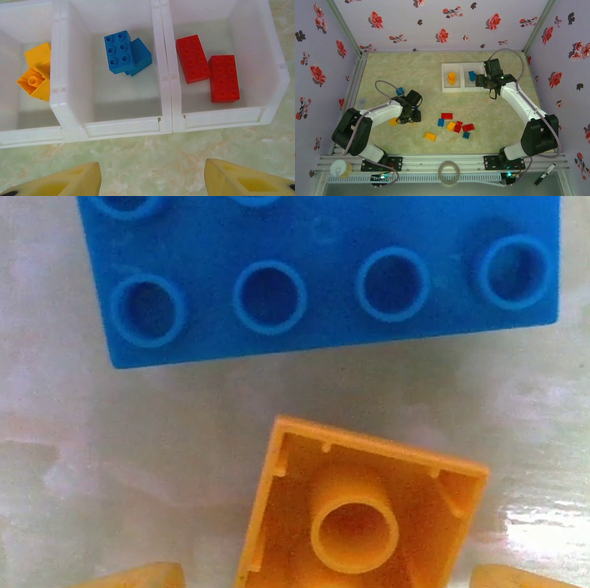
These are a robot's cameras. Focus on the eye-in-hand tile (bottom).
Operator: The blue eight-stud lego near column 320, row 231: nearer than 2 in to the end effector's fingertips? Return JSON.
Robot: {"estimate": false}
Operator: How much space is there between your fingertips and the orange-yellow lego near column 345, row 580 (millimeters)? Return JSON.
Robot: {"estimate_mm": 17}
